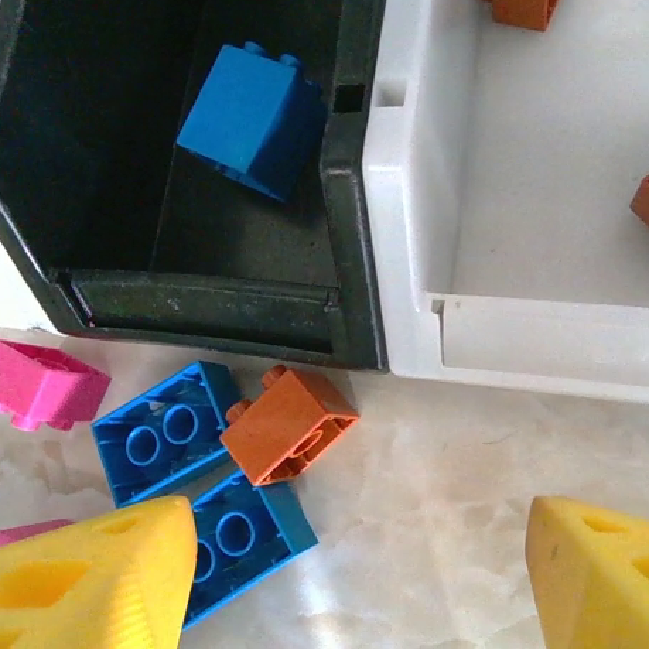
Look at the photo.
pointing at the black tray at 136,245: required horizontal and vertical move
Measure in inches.
3.3 inches to the left and 0.2 inches up
wrist camera: gripper needs up or down to point at the blue brick at 255,529?
down
find the forward offset of the blue brick at 255,529 from the fingertips along the tool axis
Measure in inches.
2.2 inches
Robot, is the blue lego at 157,443 under 10 inches from your finger tips? (yes/no)
yes
Which side of the fingers is the orange-brown brick at 280,433 on, and how far over in inches?
0.9 inches to the left
Must the end effector translate rightward to align with the blue brick at 255,529? (yes/no)
no
How far away from the viewer does the black tray sit in inches?
8.4 inches
